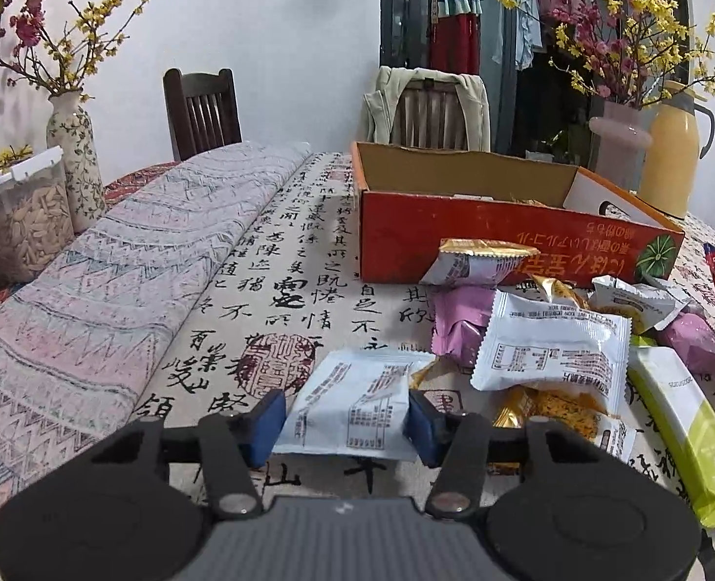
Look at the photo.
What distance separates the spot at pixel (313, 414) from the camera in cm?
about 13.0 cm
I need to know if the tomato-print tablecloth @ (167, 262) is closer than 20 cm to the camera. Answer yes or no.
I can't tell, because I don't see any tomato-print tablecloth.
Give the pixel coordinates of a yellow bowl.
I can't see the yellow bowl here.
What is the distance between the spot at pixel (335, 15) and the patterned tablecloth @ (272, 295), measured point to point in cm?
about 192.4 cm
